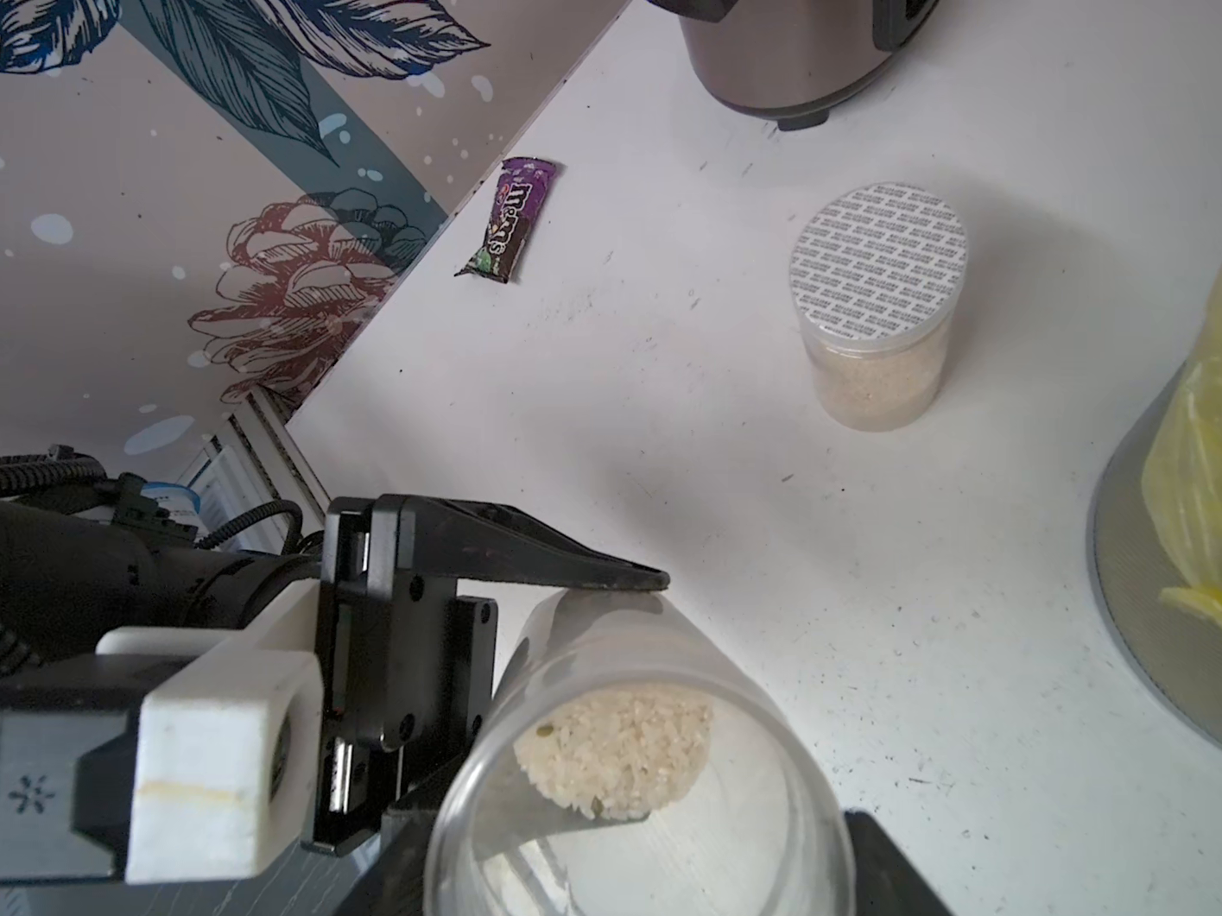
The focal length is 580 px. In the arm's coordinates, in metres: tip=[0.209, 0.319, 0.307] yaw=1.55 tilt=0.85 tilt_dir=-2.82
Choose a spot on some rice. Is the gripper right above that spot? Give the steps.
Rice: pixel (613, 757)
Spot straight below the gripper: (815, 755)
Error right in the picture ≈ -0.031 m
Error up in the picture ≈ 0.008 m
Picture right, in the arm's axes = (cos(yaw), sin(yaw)) = (cos(1.55), sin(1.55)) = (0.021, 1.000)
Picture up, in the arm's axes = (-sin(yaw), cos(yaw)) = (-1.000, 0.021)
Move = error right × picture right + error up × picture up = -0.031 × (0.021, 1.000) + 0.008 × (-1.000, 0.021) = (-0.009, -0.031) m
Target = tip + move = (0.209, 0.319) + (-0.009, -0.031) = (0.200, 0.288) m
Length of the move = √((-0.009)² + (-0.031)²) = 0.032 m
Lined up (within 0.02 m)? 0.032 ≥ 0.02, so no
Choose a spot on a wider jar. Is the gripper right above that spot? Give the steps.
Wider jar: pixel (878, 261)
Spot straight below the gripper: (815, 755)
Error right in the picture ≈ 0.061 m
Error up in the picture ≈ 0.222 m
Picture right, in the arm's axes = (cos(yaw), sin(yaw)) = (cos(1.55), sin(1.55)) = (0.021, 1.000)
Picture up, in the arm's axes = (-sin(yaw), cos(yaw)) = (-1.000, 0.021)
Move = error right × picture right + error up × picture up = 0.061 × (0.021, 1.000) + 0.222 × (-1.000, 0.021) = (-0.221, 0.066) m
Target = tip + move = (0.209, 0.319) + (-0.221, 0.066) = (-0.012, 0.385) m
Length of the move = √((-0.221)² + 0.066²) = 0.231 m
Lined up (within 0.02 m)? 0.231 ≥ 0.02, so no
